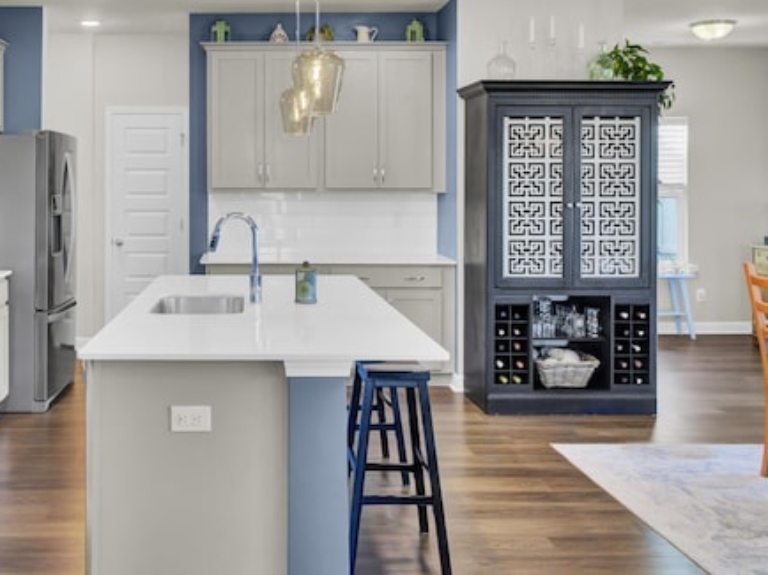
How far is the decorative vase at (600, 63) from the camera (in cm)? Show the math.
Opposite edges: (601, 42), (600, 80)
True span ≈ 24.4 cm
Span in pixels = sqrt((601 - 600)^2 + (80 - 42)^2) = 38 px
Focal length ≈ 880 px
Distance from the camera = focal length * true span / span in pixels = 880 * 24.4 / 38 = 565.1 cm
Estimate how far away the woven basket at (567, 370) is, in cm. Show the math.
Opposite edges: (534, 364), (600, 364)
True span ≈ 40.2 cm
Span in pixels = 600 - 534 = 66 px
Distance from the camera = focal length * true span / span in pixels = 880 * 40.2 / 66 = 536.0 cm
